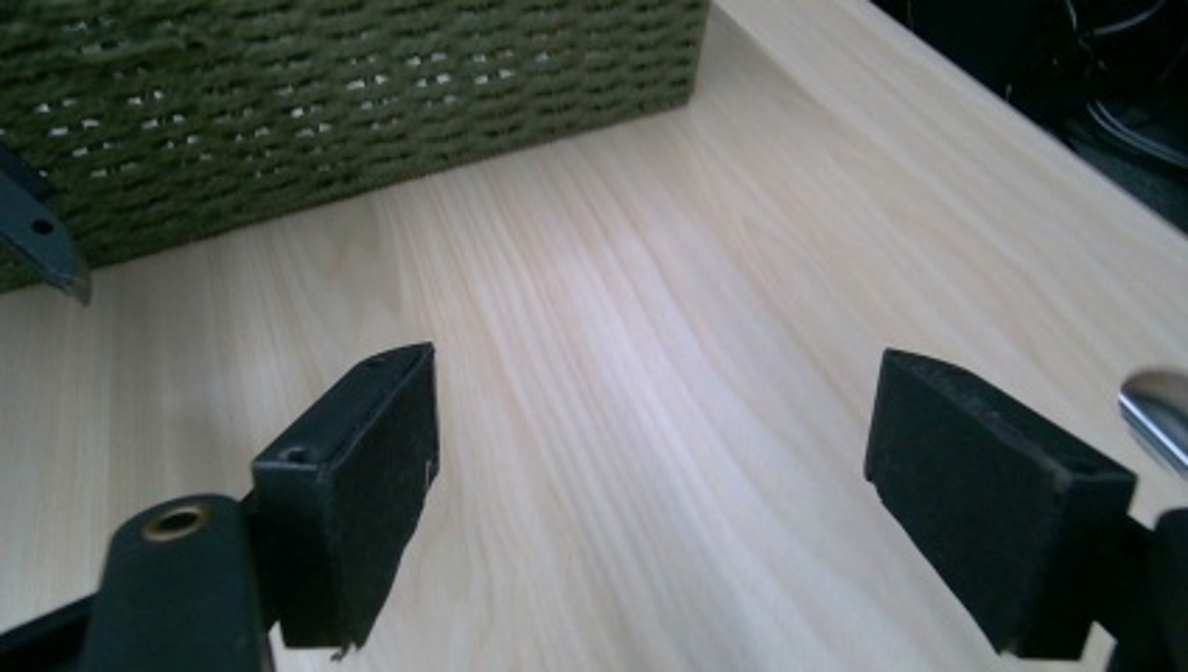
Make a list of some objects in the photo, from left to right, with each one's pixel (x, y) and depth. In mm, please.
green woven basket: [155, 124]; 227 mm
black plastic part: [177, 589]; 61 mm
black plastic part: [337, 499]; 75 mm
black plastic part: [1012, 510]; 83 mm
shiny metal object: [1152, 404]; 231 mm

